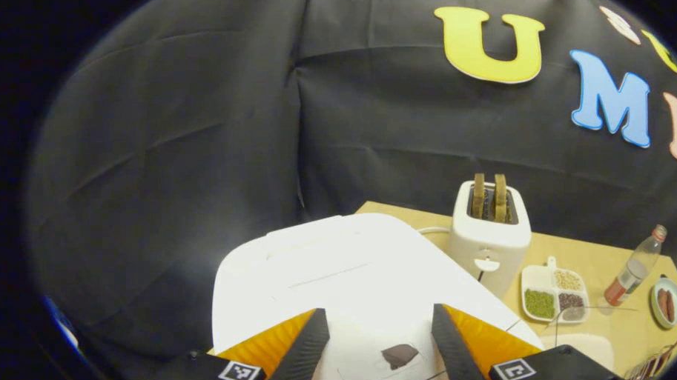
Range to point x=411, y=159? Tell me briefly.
Looks like 72.5 centimeters.
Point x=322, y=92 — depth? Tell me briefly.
About 78.2 centimeters from the camera.
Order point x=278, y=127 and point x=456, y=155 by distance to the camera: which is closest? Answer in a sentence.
It's point x=456, y=155.
